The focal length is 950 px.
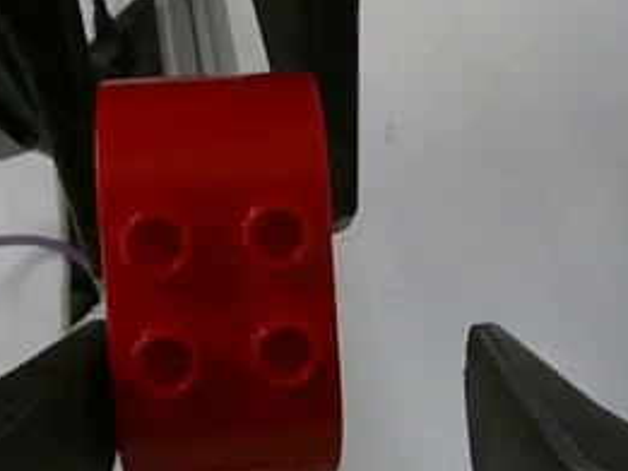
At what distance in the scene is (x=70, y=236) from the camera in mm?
618

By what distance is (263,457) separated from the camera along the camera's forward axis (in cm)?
13.4

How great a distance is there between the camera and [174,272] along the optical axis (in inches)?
4.90

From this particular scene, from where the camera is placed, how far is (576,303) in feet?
1.142

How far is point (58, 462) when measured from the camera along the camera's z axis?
0.373 feet

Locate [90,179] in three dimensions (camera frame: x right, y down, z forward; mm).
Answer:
(-35, -9, 148)

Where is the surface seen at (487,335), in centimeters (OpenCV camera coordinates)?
(2.4, 1.4, 13.3)

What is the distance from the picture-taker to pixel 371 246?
43.0 cm

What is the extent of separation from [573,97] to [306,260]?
27.6 centimetres

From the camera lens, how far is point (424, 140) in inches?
16.76

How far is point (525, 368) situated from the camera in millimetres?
118

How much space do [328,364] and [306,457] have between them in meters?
0.015

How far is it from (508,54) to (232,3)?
0.723ft

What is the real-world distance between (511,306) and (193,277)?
25.9cm

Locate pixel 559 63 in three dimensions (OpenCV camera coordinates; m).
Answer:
(0.101, -0.071, 0.386)

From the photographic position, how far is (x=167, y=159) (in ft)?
0.416

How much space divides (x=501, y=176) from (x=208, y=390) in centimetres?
27.9

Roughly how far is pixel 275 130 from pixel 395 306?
285 mm
